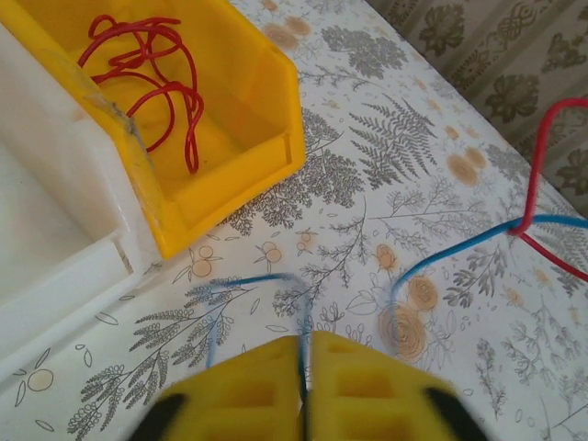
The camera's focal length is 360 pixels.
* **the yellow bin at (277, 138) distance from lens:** 8.9in
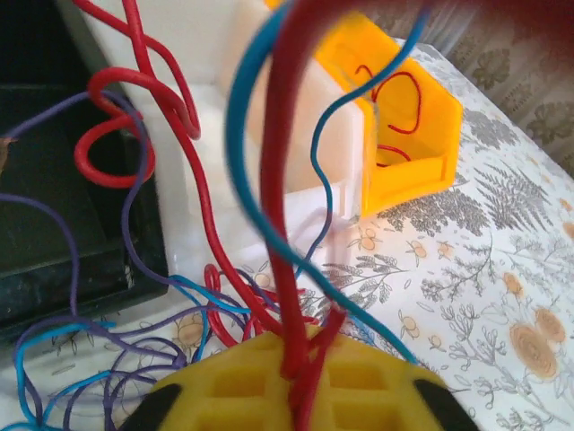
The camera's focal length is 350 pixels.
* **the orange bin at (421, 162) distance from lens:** 10.2in
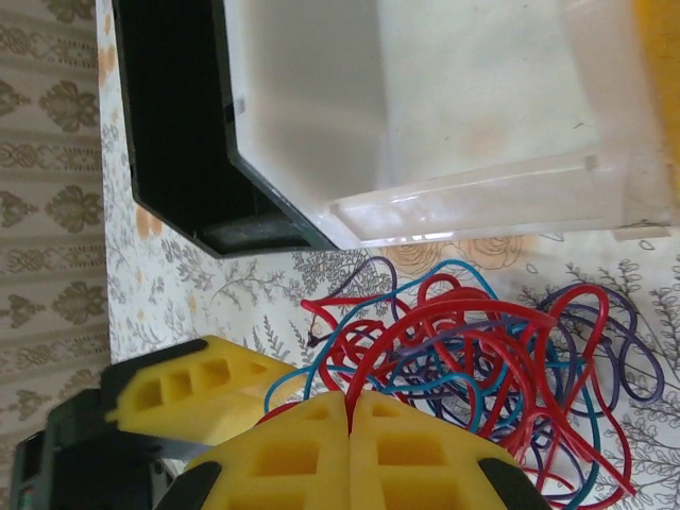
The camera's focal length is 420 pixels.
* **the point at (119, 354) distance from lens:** 22.1in
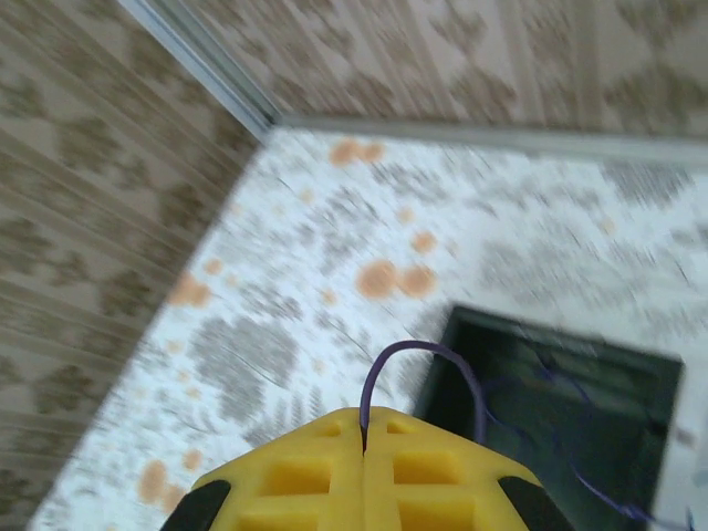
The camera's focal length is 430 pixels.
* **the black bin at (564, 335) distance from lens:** 9.0in
